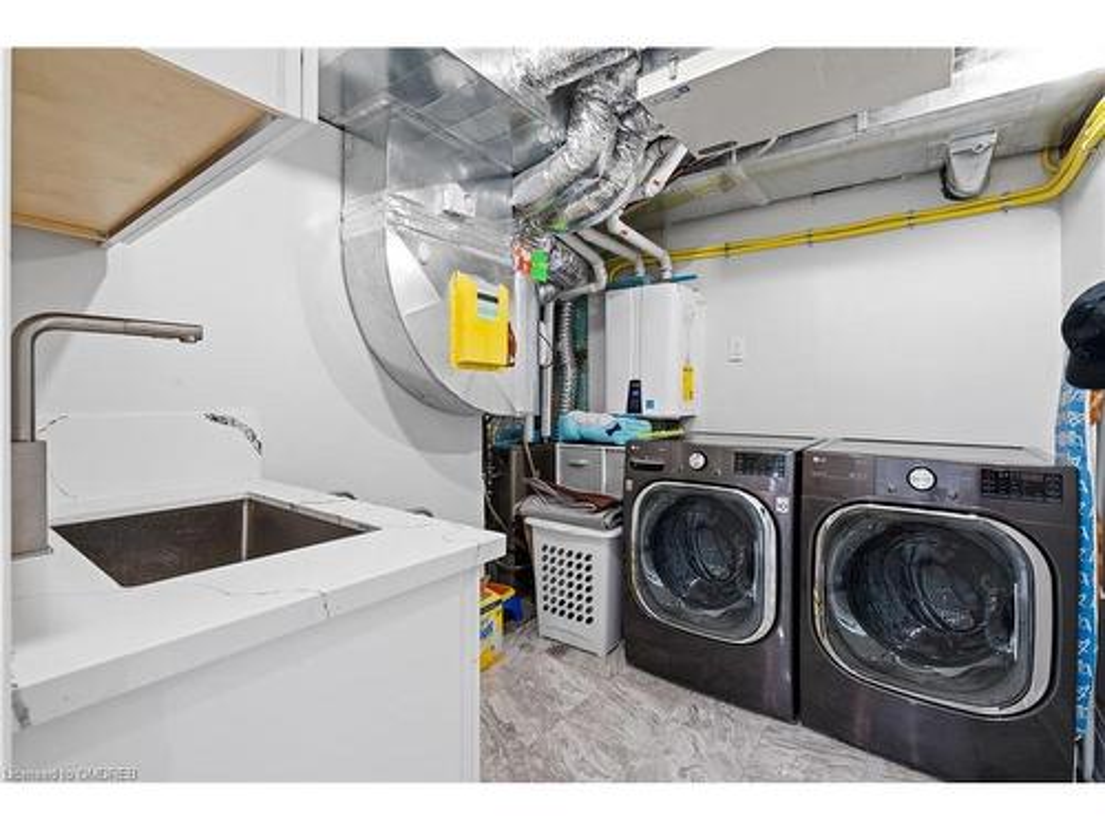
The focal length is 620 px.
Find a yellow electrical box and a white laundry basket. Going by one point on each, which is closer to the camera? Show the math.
Yellow electrical box: at (478, 323), depth: about 169.1 cm
White laundry basket: at (577, 584), depth: about 205.9 cm
Comparison: 169.1 < 205.9
Answer: yellow electrical box
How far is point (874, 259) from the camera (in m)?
2.24
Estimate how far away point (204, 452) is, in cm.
130.9
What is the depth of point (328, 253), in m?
1.62
